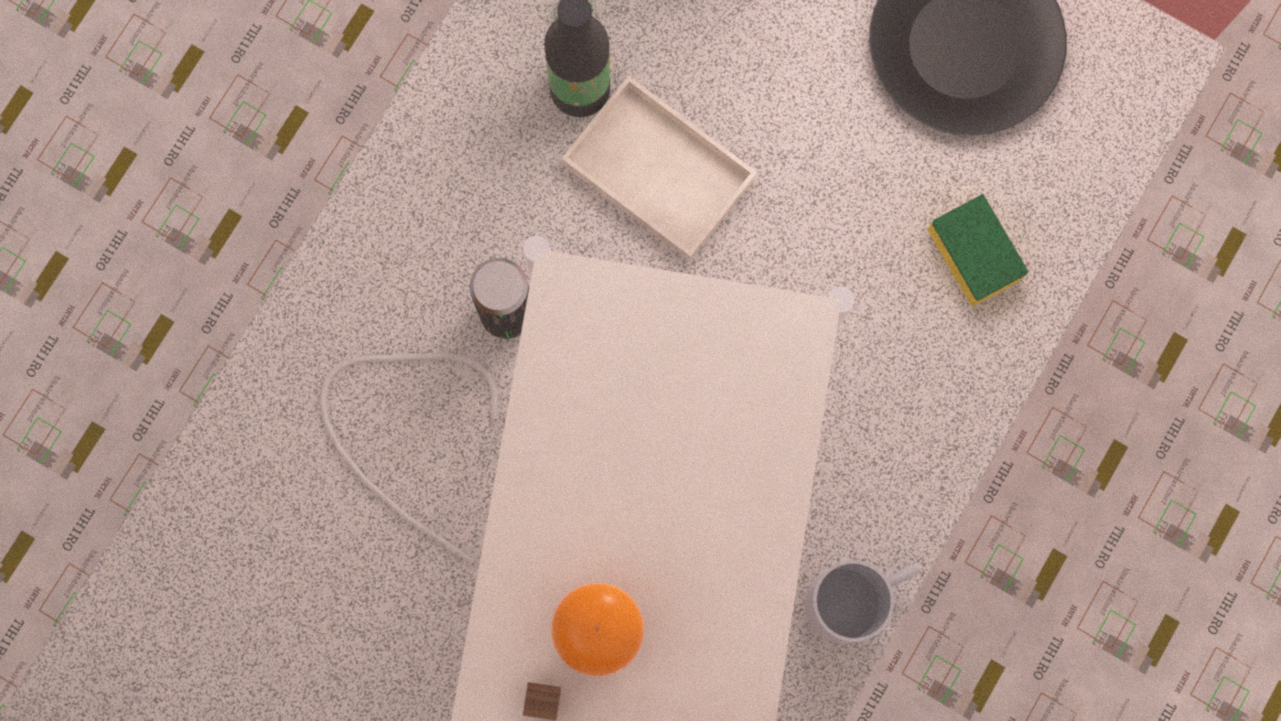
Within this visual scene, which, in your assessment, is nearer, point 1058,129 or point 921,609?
point 1058,129

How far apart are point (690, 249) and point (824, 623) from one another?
38.3cm

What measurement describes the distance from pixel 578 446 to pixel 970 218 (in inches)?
26.32

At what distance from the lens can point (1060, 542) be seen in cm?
264.2

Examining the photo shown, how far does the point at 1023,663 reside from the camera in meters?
2.616

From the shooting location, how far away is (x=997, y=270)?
190.5cm

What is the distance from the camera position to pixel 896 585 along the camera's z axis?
1813 millimetres

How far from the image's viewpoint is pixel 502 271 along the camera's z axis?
180.0 centimetres

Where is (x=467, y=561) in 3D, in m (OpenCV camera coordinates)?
(-0.164, 0.190, 1.887)

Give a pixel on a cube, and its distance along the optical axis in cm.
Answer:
[542, 701], 133.5 cm

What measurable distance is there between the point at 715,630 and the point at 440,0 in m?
1.583

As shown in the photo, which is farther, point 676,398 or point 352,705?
point 352,705

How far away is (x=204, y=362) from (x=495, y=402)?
2.897 feet

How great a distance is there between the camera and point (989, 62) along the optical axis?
197.0 centimetres

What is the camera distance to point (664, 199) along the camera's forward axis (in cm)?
194.6

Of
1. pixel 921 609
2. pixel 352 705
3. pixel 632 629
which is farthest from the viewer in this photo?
pixel 921 609

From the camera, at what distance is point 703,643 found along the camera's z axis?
1364 mm

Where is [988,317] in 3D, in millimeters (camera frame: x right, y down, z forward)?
(338, -41, 1933)

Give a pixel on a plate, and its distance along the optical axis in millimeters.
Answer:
(968, 59), 1970 millimeters
